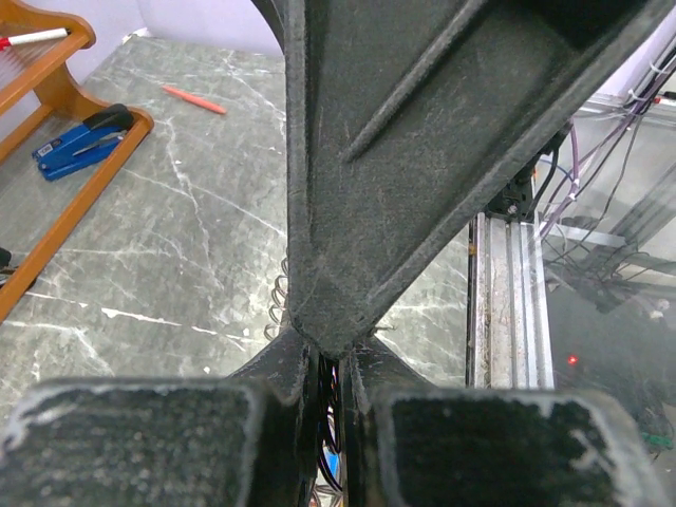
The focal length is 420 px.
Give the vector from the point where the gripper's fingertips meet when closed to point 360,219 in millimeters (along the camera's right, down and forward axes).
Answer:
(3, -26, -73)

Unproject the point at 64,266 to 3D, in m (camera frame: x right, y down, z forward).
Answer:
(-0.346, 0.013, 0.521)

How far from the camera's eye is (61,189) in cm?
59.5

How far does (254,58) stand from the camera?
2.708 ft

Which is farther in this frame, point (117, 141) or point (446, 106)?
point (117, 141)

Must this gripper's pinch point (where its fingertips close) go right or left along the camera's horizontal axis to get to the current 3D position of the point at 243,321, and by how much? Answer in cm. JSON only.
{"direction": "left", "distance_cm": 11.2}

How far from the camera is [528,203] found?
60.6 cm

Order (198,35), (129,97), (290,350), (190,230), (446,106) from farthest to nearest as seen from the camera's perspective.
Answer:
(198,35), (129,97), (190,230), (290,350), (446,106)

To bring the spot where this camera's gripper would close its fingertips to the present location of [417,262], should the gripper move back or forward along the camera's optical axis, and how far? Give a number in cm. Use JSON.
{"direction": "back", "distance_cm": 7.5}

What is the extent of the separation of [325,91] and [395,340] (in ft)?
0.203

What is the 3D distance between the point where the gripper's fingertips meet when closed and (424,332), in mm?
365

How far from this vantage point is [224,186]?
61.6 centimetres

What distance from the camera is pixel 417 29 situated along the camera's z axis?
0.074 meters

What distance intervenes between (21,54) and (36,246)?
0.806 ft

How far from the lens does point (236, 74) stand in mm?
790

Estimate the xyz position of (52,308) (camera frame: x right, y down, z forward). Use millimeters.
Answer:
(-339, 63, 486)

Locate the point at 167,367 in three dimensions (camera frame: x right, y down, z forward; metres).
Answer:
(-0.187, 0.122, 0.453)

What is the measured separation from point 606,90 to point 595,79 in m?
0.946

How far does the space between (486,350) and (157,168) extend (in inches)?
21.00

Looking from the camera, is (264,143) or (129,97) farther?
(129,97)

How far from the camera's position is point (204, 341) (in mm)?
473

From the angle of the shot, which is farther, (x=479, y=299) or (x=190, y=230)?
(x=190, y=230)

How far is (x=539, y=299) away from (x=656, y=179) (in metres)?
0.629

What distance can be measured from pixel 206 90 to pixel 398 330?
0.765 meters

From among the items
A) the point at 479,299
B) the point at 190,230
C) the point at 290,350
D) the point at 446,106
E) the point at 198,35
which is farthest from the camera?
the point at 198,35

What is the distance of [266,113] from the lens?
0.722 meters

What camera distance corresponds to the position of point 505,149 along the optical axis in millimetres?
70
